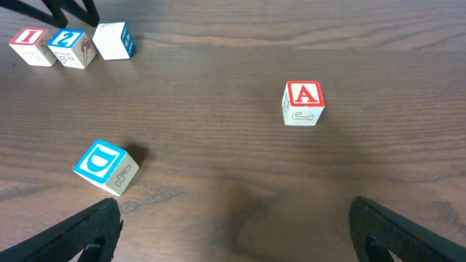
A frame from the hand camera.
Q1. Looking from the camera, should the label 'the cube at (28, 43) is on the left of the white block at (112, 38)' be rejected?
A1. no

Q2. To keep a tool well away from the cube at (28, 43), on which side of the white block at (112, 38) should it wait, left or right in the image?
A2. right

